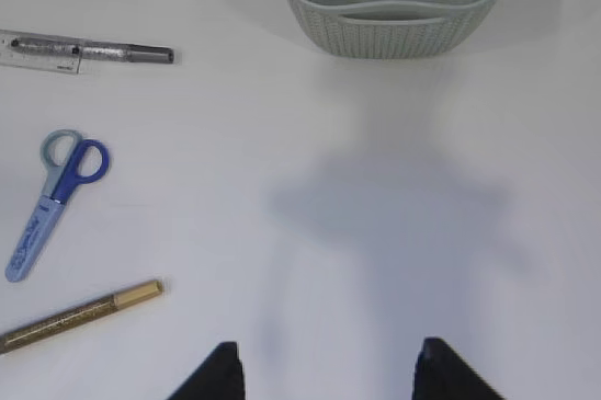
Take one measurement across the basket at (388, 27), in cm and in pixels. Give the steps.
Physical size ~ 12.3 cm
Edges: (302, 30), (474, 30)
Apparent size = 474 - 302 = 172 px
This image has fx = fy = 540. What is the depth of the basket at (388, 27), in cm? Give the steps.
Distance from the camera = focal length * physical size / apparent size = 540 * 12.3 / 172 = 38.6 cm
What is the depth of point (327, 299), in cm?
40.1
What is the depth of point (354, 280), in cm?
40.2
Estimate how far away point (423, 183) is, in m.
0.409
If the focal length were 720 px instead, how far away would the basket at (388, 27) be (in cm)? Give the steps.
Distance from the camera = focal length * physical size / apparent size = 720 * 12.3 / 172 = 51.5 cm
